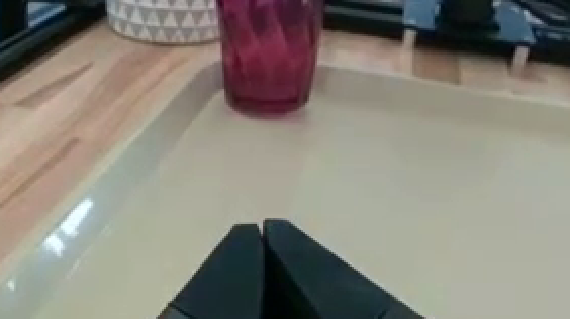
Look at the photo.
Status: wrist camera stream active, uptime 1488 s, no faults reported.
**Question:** Which one is closer to the lens, the spot at pixel <79, 233> or the tray at <496, 231>, in this image? Reply in plain English.
**Answer:** Of the two, the spot at pixel <79, 233> and the tray at <496, 231>, the one nearest the camera is the spot at pixel <79, 233>.

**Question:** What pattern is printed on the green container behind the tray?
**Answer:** The container is white and grey, with triangles.

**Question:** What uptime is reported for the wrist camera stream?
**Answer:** The reported uptime is 1488 s.

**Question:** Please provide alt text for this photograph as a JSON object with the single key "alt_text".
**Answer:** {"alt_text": "A dark gripper points towards a translucent pinkish-red cup at the far edge of a cream tray on a wooden surface."}

**Question:** Which is at less depth: the spot at pixel <277, 83> or the spot at pixel <207, 217>? Reply in plain English.
**Answer:** Measured from the camera, the closer of the spot at pixel <277, 83> and the spot at pixel <207, 217> is the spot at pixel <207, 217>.

**Question:** Is the spot at pixel <87, 287> nearer to the point the photo was taken from than the cup at <267, 23>? Answer yes or no.
**Answer:** yes

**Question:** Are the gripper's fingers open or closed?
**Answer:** Closed

